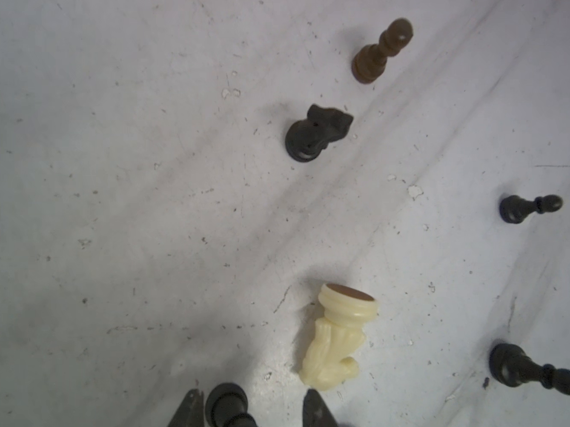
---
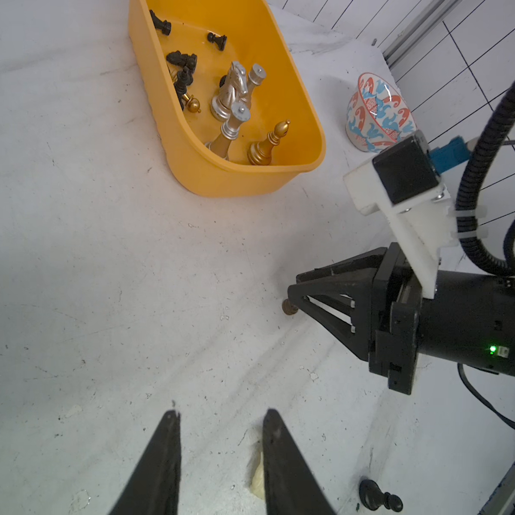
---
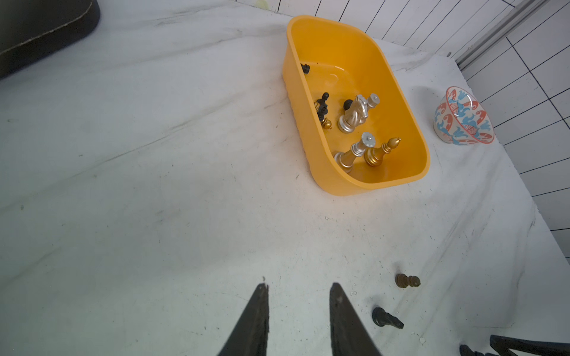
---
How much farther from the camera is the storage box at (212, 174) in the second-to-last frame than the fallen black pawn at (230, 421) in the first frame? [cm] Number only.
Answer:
13.9
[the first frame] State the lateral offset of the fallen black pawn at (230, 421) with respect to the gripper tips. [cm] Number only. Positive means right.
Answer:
-0.5
